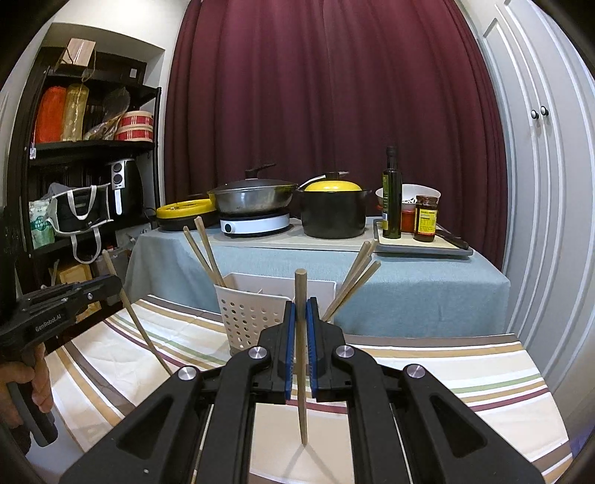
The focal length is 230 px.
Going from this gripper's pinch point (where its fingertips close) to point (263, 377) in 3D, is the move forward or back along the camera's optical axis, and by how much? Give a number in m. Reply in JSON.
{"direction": "back", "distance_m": 0.062}

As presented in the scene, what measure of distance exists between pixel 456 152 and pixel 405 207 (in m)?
0.49

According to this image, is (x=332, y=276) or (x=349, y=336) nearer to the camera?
(x=349, y=336)

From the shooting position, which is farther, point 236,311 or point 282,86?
point 282,86

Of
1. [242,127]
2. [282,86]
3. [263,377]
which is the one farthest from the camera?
[242,127]

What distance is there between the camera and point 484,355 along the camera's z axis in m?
0.29

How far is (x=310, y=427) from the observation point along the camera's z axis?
0.767 ft

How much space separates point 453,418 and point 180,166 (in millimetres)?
1409

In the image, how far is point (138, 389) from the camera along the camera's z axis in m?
0.26

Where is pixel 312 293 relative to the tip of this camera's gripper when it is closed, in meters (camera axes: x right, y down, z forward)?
(0.017, 0.031, 0.228)

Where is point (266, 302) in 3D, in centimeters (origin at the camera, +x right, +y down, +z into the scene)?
(-4.8, 7.2, 31.3)

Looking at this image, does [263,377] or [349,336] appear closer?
[263,377]

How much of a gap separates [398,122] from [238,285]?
0.95m

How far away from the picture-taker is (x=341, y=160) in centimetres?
95.4

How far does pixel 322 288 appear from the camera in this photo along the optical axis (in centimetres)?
34.9

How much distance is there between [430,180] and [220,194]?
0.85 metres

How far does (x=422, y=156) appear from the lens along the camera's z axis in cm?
84.3

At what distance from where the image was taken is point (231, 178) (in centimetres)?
111.3

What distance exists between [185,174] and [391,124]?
1.12 m

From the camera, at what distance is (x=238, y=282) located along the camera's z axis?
0.39 metres

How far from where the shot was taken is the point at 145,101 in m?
0.89

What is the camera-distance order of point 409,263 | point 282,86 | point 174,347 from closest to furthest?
1. point 174,347
2. point 409,263
3. point 282,86

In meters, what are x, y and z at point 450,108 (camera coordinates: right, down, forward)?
(0.662, -0.633, 0.699)

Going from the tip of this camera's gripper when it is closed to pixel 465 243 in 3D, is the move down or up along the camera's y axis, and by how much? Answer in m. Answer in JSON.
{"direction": "up", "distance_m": 0.058}

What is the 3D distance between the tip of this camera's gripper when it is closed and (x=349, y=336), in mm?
345

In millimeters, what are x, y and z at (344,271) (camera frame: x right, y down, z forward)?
(107, 50, 555)

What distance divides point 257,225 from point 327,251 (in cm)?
24.4
